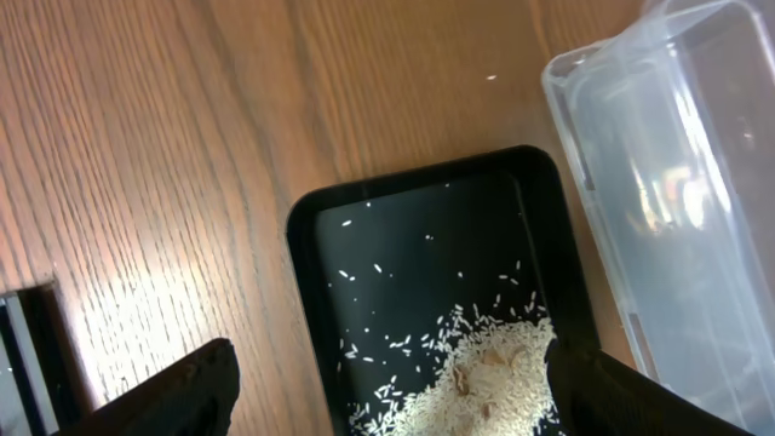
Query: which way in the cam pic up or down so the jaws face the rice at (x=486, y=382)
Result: down
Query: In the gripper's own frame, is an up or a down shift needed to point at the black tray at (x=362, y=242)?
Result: down
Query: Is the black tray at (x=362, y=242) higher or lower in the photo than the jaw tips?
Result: higher
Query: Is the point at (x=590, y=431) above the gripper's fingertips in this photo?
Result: no
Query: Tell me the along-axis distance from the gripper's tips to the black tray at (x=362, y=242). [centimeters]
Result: about 17.4 centimetres
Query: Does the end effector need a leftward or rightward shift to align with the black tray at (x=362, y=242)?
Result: left
